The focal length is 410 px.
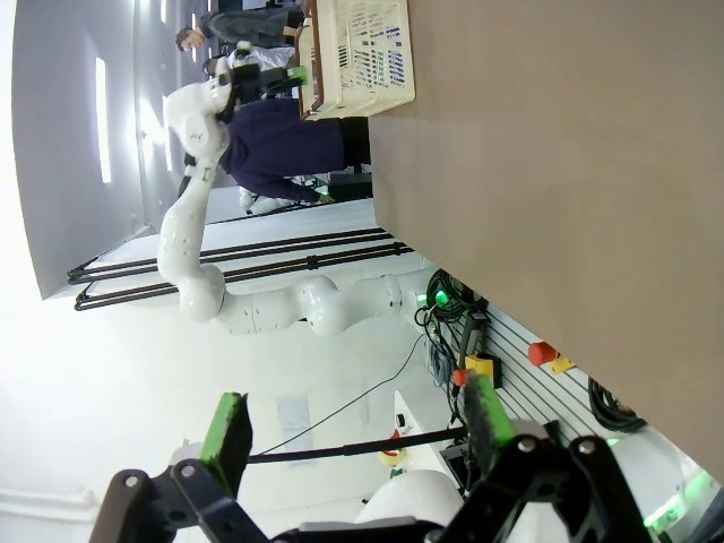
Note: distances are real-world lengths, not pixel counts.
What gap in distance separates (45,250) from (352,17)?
2.278 m

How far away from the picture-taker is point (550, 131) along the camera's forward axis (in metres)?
0.428

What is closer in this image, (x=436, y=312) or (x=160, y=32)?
(x=436, y=312)

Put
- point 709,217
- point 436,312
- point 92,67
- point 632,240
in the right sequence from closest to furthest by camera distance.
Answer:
point 709,217
point 632,240
point 436,312
point 92,67

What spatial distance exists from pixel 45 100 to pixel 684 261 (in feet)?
9.957

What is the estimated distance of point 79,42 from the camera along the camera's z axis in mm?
2189

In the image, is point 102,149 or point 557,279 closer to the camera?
point 557,279

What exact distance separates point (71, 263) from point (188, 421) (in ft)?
4.356

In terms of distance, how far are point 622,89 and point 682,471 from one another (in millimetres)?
456

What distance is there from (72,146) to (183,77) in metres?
3.666

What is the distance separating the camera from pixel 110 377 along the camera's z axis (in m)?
1.950

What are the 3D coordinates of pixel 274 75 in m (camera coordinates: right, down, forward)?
(-0.199, -0.471, 0.844)

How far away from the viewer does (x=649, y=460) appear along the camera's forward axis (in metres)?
0.392

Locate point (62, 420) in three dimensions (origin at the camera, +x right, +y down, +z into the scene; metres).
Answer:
(-1.844, 0.870, 1.940)

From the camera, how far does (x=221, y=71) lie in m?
0.794

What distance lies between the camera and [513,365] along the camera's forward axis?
830mm

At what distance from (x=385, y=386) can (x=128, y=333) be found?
1.476 meters

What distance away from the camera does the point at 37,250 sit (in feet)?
6.091

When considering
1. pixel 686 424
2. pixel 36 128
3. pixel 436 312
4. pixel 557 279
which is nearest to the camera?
pixel 686 424

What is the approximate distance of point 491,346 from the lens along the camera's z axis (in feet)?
3.023

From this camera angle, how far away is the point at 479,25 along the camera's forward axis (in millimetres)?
514

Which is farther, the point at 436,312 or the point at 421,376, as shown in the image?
the point at 421,376

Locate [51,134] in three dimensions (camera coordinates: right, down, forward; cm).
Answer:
(-202.5, -95.4, 200.0)
